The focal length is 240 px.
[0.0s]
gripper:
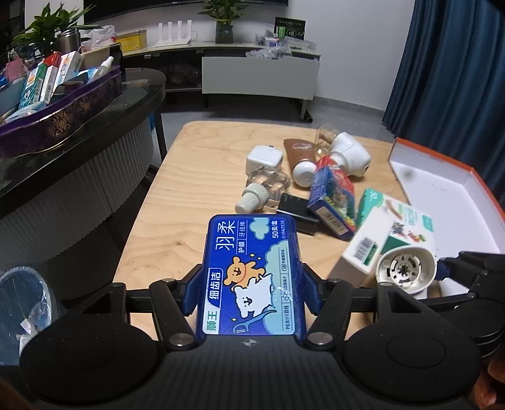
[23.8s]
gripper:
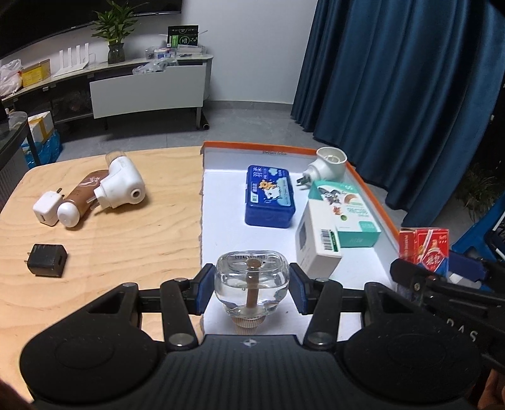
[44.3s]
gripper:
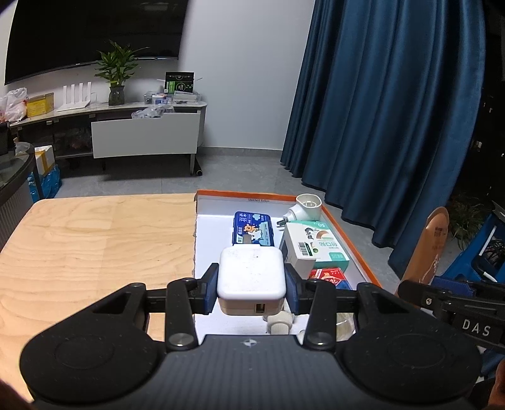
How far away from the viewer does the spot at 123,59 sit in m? Around 0.987m
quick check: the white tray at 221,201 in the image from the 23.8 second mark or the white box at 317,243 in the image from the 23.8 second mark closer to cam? The white box
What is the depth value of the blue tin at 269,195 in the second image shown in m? Around 0.282m
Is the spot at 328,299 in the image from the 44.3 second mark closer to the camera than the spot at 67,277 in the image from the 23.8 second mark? Yep
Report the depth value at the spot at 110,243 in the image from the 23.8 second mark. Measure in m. Around 0.237m
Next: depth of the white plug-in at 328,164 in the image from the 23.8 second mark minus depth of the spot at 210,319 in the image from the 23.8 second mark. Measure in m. Around 0.135m
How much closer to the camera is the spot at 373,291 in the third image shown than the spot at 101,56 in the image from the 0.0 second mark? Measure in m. 0.276m
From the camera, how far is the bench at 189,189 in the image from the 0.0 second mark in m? Around 0.280m
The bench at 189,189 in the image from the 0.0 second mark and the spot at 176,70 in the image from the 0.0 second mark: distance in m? Around 1.215m
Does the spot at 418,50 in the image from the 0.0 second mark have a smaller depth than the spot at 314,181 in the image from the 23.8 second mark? Nope
